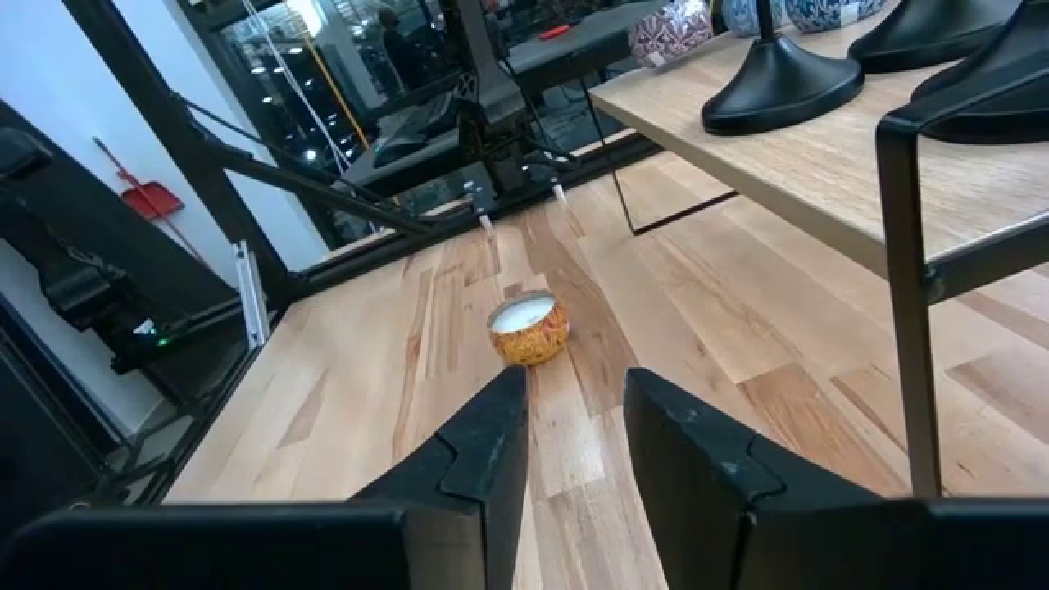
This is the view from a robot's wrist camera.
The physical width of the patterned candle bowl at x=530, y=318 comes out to 6 centimetres.
